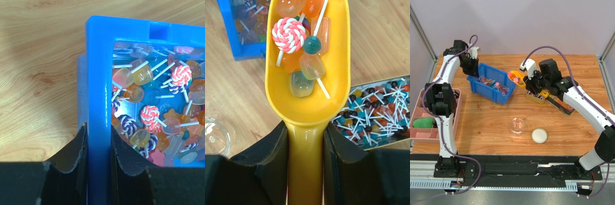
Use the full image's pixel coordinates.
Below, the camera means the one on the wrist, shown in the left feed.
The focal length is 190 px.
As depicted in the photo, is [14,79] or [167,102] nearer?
[14,79]

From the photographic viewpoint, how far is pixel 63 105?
0.23 metres

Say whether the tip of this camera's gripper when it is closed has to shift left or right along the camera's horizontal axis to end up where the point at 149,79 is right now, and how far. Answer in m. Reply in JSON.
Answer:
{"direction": "right", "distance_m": 0.055}

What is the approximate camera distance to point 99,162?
10.4 cm

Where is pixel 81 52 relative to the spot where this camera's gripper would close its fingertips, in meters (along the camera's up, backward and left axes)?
(0.079, -0.070, 0.022)

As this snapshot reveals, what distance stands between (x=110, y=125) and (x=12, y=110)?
160 millimetres

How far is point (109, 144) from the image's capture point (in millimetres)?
104

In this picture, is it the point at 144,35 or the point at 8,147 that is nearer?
the point at 144,35

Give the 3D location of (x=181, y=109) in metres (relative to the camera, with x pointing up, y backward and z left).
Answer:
(-0.009, -0.240, -0.102)

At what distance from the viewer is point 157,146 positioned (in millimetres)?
226

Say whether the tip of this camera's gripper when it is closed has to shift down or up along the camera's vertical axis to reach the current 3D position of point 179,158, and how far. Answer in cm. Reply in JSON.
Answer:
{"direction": "down", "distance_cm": 5.2}

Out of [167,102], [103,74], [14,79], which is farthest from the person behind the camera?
[167,102]

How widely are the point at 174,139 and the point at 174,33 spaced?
6.35 inches

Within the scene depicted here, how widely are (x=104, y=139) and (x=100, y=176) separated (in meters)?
0.02

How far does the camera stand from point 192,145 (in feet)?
0.80

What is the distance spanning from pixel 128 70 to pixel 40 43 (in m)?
0.10

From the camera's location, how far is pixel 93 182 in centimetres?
10.4

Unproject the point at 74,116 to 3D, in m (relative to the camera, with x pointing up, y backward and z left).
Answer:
(-0.019, -0.242, 0.036)

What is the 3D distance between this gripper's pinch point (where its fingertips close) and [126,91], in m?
0.07

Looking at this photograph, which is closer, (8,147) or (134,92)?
(134,92)

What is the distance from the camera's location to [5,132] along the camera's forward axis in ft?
0.74

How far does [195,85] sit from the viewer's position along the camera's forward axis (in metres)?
0.23

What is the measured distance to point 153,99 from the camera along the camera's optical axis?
0.741 ft

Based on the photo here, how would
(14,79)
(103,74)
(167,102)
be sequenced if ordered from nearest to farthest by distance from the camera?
(103,74), (14,79), (167,102)

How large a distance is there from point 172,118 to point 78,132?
0.15m

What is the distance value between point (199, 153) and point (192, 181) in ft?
0.82

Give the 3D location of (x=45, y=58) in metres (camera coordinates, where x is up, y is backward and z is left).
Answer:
(0.050, -0.210, 0.065)
